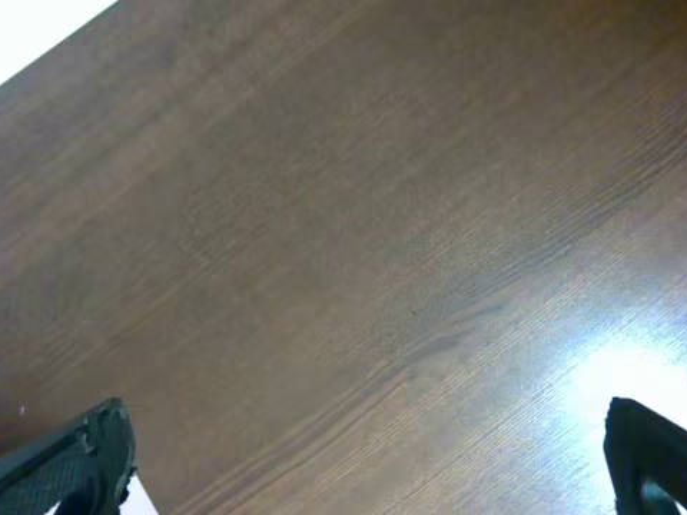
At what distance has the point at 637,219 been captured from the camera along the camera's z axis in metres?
0.38

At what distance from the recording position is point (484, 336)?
379mm

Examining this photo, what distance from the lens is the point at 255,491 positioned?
37.4 centimetres

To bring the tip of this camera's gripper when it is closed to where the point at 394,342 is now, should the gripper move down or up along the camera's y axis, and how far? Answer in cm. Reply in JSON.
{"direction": "down", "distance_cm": 3.5}

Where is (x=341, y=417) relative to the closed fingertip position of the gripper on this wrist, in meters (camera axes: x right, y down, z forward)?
(-0.004, 0.095, 0.283)

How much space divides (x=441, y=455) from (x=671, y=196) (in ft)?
0.96

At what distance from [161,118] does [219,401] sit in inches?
9.77

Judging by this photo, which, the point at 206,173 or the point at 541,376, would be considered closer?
the point at 541,376

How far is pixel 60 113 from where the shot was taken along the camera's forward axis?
1.352 feet

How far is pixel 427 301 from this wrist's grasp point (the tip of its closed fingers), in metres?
0.30

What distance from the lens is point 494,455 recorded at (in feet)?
1.22

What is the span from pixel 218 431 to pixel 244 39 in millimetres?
338

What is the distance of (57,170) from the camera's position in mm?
407

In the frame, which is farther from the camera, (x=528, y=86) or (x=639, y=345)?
(x=528, y=86)

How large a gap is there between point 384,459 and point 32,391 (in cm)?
29.6

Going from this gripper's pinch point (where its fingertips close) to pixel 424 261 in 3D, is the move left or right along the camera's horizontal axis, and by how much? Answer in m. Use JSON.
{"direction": "right", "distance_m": 0.065}

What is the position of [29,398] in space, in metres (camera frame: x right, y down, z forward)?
(-0.260, 0.117, 0.388)

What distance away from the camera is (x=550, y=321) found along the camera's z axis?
1.242 feet

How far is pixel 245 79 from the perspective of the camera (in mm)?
409

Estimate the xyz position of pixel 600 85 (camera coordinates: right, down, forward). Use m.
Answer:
(0.225, -0.151, 0.397)

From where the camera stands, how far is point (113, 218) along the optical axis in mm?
401

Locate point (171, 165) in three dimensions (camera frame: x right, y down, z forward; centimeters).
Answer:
(-14.9, -8.0, 40.4)

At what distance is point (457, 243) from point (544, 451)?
0.18 metres

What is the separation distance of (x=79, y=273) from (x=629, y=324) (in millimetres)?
462
